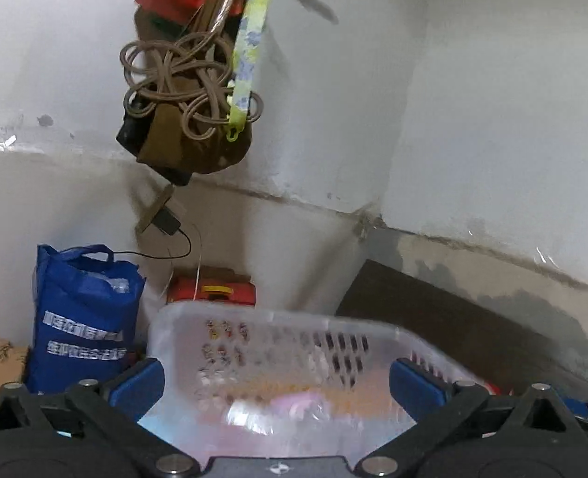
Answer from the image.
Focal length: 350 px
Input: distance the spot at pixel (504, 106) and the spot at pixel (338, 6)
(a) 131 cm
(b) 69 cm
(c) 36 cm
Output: b
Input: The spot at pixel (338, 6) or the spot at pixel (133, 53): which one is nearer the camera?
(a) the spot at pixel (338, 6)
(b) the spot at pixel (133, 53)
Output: b
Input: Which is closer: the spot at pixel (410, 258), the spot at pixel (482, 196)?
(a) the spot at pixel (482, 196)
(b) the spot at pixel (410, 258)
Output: a
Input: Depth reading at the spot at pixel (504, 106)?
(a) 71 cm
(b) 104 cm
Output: b
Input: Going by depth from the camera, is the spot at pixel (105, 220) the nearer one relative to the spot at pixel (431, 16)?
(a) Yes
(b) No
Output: a
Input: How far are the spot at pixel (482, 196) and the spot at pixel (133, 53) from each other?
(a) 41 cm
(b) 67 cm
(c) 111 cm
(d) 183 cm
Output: c
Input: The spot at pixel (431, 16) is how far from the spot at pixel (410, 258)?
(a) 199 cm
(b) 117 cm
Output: b
